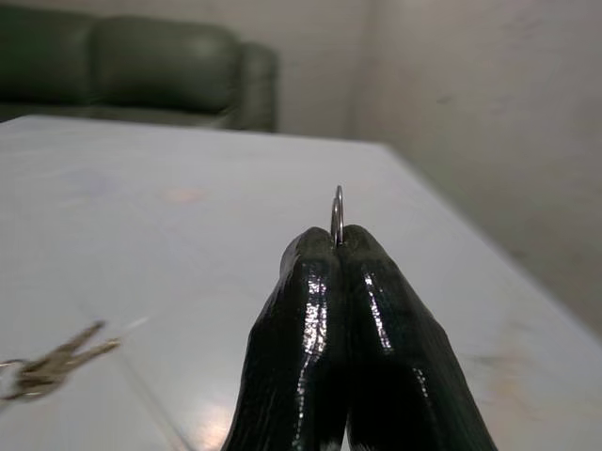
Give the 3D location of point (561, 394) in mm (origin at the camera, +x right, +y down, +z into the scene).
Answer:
(171, 115, 253)

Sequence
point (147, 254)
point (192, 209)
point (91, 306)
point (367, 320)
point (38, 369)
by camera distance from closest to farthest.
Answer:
point (367, 320)
point (38, 369)
point (91, 306)
point (147, 254)
point (192, 209)

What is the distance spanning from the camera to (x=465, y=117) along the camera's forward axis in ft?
2.660

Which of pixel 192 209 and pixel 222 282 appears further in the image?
pixel 192 209

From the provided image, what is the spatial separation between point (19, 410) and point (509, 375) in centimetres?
30.0

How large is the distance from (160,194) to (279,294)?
45.7 cm

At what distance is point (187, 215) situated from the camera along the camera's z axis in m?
0.437

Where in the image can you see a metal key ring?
(337, 214)

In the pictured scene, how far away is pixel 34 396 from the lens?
211mm

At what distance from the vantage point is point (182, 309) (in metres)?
0.288

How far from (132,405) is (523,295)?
33.8cm

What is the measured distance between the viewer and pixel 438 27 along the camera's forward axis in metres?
0.920

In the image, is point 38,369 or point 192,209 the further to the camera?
point 192,209

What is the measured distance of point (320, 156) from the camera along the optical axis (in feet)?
2.629

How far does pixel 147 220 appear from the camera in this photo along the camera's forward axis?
0.416 metres

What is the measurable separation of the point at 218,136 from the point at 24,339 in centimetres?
68.0

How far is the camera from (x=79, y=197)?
0.452 metres

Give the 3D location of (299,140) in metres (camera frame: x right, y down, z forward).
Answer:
(-0.006, -0.183, 0.867)
